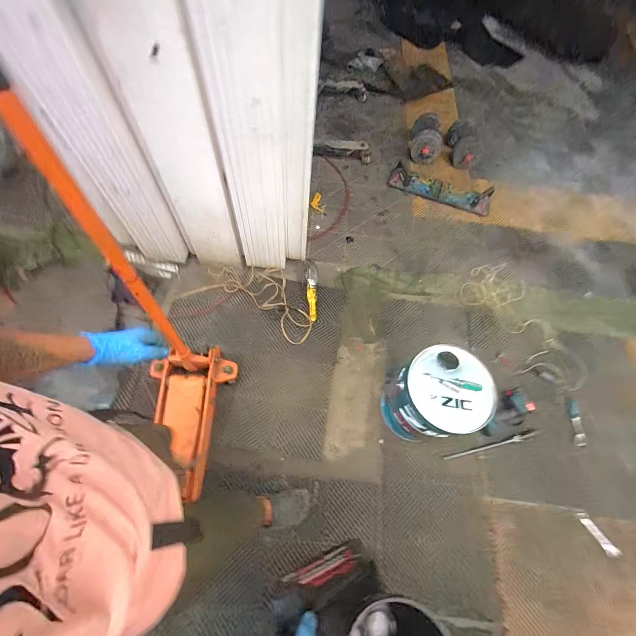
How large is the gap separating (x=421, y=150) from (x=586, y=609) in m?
2.263

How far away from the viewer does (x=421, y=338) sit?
1497mm

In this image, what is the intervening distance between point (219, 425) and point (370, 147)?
6.002ft

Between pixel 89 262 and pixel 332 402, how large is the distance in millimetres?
1374

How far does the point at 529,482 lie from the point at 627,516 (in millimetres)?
400

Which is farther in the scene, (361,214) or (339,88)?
(339,88)

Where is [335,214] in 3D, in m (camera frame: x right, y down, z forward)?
(0.104, -0.612, 1.823)

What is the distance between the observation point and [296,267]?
62.75 inches

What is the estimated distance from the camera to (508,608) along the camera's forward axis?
1085 mm

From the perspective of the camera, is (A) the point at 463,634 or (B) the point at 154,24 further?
(A) the point at 463,634

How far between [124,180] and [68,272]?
0.718 meters

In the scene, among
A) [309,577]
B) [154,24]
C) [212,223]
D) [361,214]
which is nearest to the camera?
[309,577]

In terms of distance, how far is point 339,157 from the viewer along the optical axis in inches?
78.84

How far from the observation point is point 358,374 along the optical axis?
1.418 metres

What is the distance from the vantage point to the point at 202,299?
4.819ft

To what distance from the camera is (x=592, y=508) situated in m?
1.226

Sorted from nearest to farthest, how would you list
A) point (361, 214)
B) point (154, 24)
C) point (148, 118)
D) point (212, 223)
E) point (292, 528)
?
1. point (154, 24)
2. point (148, 118)
3. point (292, 528)
4. point (212, 223)
5. point (361, 214)

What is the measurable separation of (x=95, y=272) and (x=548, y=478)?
2215 millimetres

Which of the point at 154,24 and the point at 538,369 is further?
the point at 538,369

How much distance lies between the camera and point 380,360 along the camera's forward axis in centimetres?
144.0

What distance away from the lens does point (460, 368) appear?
104.2 centimetres

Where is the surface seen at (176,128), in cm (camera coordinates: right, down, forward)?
(-45.3, -61.0, 98.8)

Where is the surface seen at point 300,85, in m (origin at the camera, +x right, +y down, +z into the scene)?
(-0.047, -0.624, 0.826)
